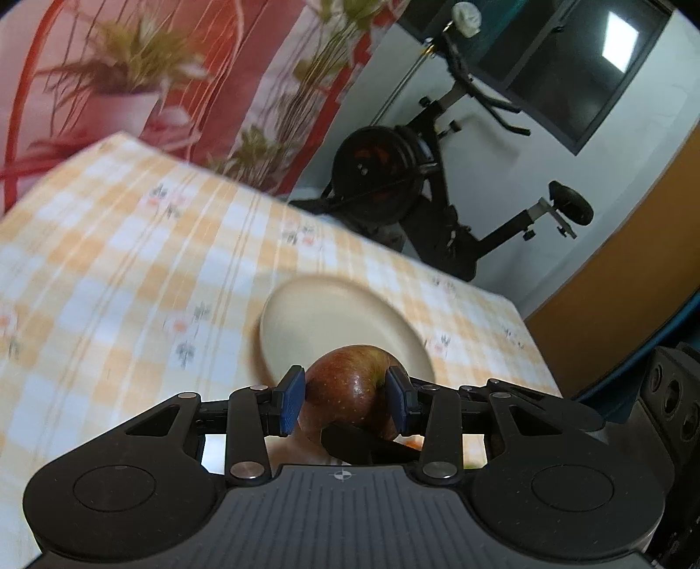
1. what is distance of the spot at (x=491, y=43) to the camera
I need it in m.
around 1.256 metres
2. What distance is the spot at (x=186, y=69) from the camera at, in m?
around 0.424 metres
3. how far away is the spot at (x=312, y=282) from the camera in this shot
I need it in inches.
around 13.7 inches
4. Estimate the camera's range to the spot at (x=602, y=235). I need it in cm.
around 109.5 centimetres
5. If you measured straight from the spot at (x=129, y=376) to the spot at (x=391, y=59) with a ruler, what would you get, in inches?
around 64.5 inches
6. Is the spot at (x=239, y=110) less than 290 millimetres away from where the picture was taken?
no
